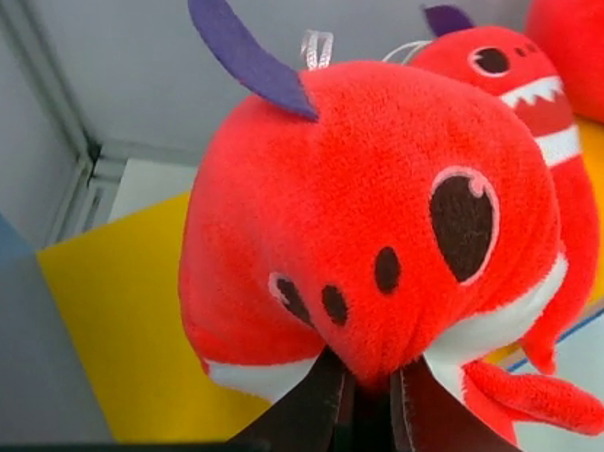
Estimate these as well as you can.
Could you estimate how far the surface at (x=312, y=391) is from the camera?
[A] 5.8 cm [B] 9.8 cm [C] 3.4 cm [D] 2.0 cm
B
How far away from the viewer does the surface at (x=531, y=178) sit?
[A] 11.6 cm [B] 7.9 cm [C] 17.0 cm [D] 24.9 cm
A
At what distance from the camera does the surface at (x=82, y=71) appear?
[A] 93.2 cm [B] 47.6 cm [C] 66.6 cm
C
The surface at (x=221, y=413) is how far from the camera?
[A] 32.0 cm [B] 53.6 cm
A
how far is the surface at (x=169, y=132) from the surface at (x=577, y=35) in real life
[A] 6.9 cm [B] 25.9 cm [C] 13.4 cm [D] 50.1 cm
D
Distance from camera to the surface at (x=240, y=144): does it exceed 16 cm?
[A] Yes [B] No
B
